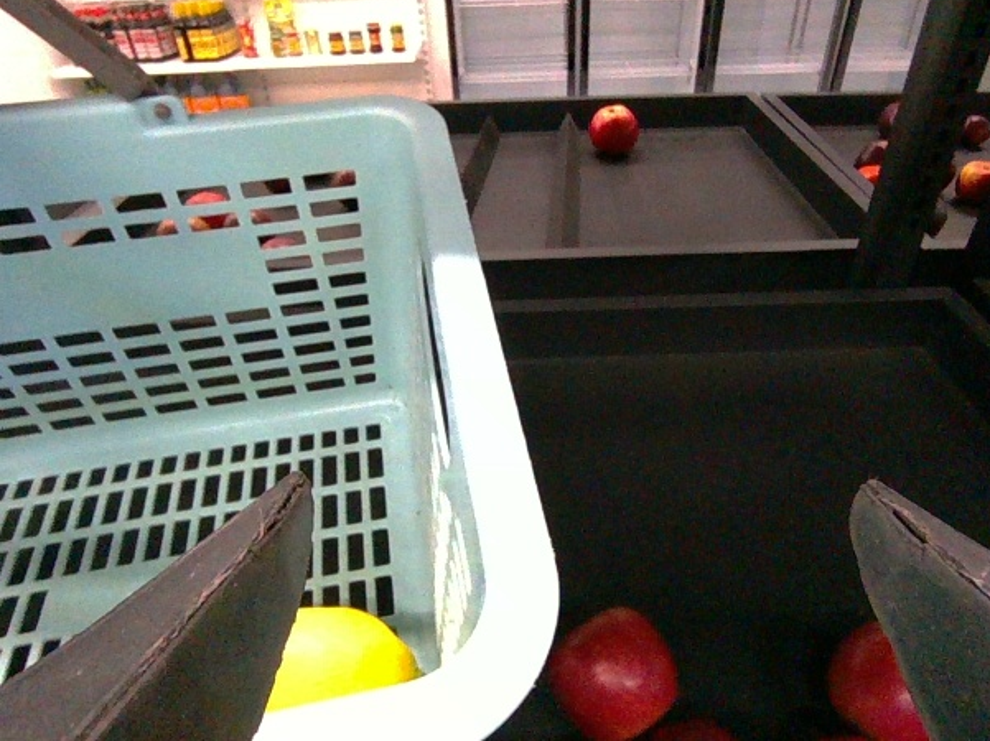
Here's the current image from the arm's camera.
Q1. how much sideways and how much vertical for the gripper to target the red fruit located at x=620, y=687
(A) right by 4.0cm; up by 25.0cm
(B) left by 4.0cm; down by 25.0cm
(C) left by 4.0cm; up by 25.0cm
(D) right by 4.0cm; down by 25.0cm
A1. D

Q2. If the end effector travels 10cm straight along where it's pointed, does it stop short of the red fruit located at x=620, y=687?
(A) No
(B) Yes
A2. B

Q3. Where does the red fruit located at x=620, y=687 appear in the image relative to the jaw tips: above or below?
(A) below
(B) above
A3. A

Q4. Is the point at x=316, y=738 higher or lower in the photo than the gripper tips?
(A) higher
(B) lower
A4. B

